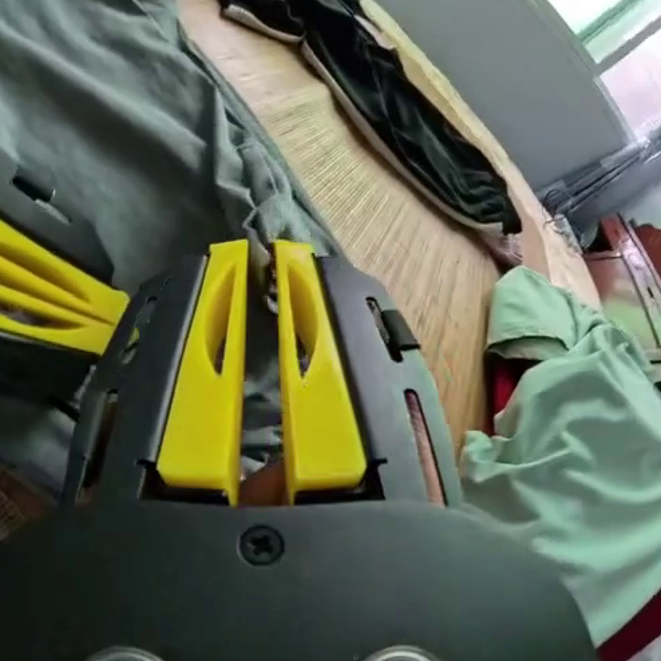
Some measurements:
Q: What depth does the camera see the point at (514, 443) at (millimeters)?
A: Roughly 307 millimeters from the viewpoint.
Q: From this vantage point, how far off is the point at (224, 44) (millimeters)?
A: The camera is 337 millimeters from the point at (224, 44).
Q: Could you tell me how far apart the point at (503, 67) and the point at (412, 163) really are (millimeters)?
A: Roughly 1910 millimeters.
Q: Tell me the distance from the camera to the point at (266, 109). I need it in millimeters.
A: Estimated at 346 millimeters.
Q: closer to camera: the point at (503, 67) or the point at (341, 489)?
A: Closer: the point at (341, 489)
Q: Depth check: which is nearer the camera, the point at (412, 163) or the point at (145, 436)?
A: The point at (145, 436), it seems.
